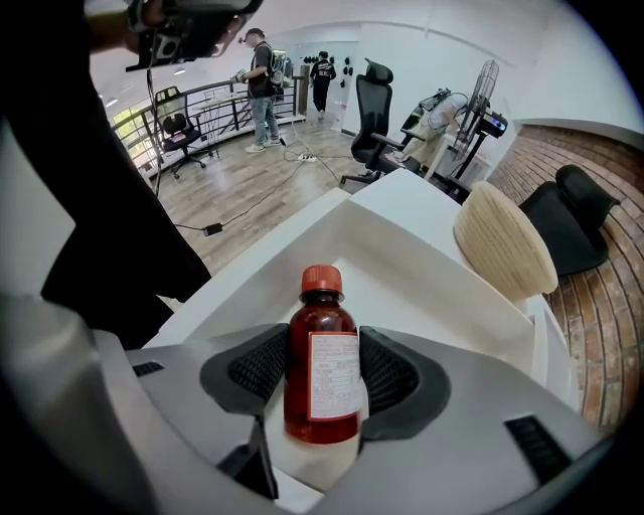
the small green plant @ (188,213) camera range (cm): can't see any small green plant
the spot at pixel (269,221) camera range (cm): 115.8
further back: the spot at pixel (359,167) or the bottle @ (323,337): spot at pixel (359,167)
